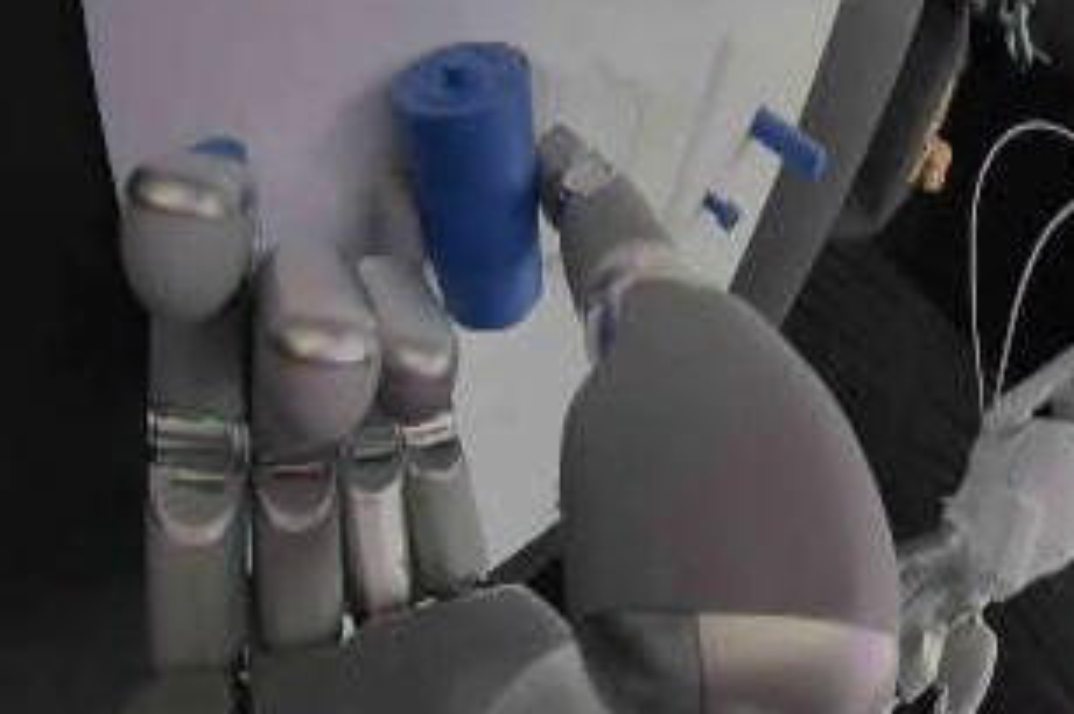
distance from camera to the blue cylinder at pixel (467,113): 9.7 centimetres.
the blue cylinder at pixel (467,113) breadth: 3.0 centimetres.
